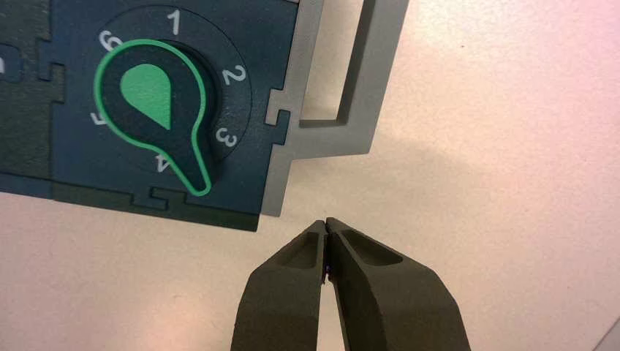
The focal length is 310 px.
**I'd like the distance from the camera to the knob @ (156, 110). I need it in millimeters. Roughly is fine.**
Depth: 129 mm.

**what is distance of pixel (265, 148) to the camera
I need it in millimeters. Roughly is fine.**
It's about 145 mm away.

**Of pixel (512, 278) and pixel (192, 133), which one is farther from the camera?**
The farther one is pixel (512, 278).

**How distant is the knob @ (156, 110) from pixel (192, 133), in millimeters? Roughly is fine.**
I get 18 mm.

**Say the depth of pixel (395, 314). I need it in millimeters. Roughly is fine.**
70 mm from the camera.

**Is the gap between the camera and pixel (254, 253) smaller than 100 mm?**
no

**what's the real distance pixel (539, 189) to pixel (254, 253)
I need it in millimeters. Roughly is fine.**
The distance is about 241 mm.

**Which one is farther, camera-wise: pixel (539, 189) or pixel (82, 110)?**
My answer is pixel (539, 189).

